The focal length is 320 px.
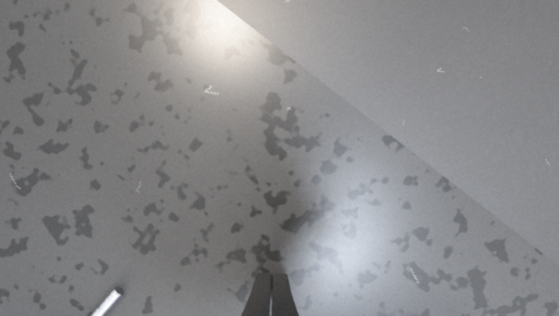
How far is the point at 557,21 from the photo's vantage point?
14.0 cm

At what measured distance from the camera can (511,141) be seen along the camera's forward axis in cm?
14.3

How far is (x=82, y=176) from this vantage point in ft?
0.470

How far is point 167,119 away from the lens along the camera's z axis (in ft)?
0.465

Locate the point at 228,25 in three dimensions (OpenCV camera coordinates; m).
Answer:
(-0.022, -0.058, 0.139)

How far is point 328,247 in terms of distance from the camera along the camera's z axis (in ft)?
0.479

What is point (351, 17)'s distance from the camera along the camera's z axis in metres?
0.139

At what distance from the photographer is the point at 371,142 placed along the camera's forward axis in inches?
5.62

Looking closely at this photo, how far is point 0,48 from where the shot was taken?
13.9cm

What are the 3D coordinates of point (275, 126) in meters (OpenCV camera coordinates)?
(-0.002, -0.014, 0.142)

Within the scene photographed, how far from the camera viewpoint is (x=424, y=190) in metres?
0.144
